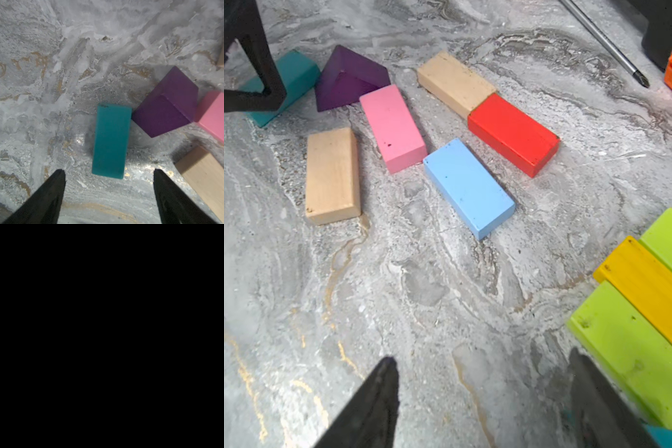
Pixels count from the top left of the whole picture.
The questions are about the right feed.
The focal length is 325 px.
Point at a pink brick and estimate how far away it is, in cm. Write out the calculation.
Pixel: (392, 127)
Endpoints: (374, 136), (413, 120)
Size in pixels = sqrt((413 - 374)^2 + (136 - 120)^2) = 42 px
Physical size ≈ 2.8 cm
Depth = focal length * physical size / size in pixels = 325 * 2.8 / 42 = 21.7 cm
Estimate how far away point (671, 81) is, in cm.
25.0
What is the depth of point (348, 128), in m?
0.224
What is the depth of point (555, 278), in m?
0.189
